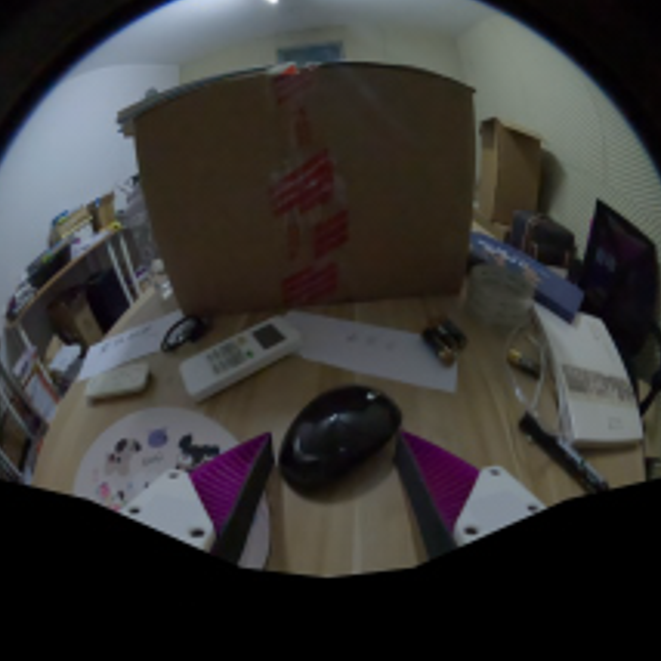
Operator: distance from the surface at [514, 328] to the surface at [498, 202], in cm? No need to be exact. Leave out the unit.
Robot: 172
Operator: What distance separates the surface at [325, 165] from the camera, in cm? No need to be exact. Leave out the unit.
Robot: 25
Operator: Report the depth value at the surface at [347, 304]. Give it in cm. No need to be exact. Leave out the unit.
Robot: 37
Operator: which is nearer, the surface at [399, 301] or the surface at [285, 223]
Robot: surface at [285, 223]
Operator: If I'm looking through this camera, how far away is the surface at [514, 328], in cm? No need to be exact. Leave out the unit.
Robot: 29
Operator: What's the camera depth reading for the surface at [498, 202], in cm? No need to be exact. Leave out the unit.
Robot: 144
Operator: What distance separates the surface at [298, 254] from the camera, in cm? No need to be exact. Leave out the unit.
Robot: 31
